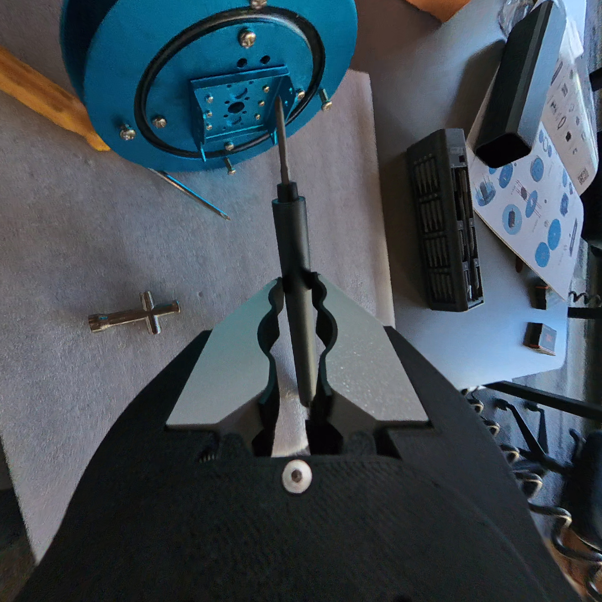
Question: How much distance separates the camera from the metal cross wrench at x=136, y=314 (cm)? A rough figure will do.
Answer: Looks like 15cm.

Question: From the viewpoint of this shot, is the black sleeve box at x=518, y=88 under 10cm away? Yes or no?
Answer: no

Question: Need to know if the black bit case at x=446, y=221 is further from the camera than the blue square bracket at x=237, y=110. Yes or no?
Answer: yes

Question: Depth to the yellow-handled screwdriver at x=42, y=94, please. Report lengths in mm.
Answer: It's roughly 123mm from the lens.

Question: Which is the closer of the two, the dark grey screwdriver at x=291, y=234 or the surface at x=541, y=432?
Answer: The dark grey screwdriver at x=291, y=234 is closest.

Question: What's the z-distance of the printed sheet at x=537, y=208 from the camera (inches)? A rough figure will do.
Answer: It's about 14in away.

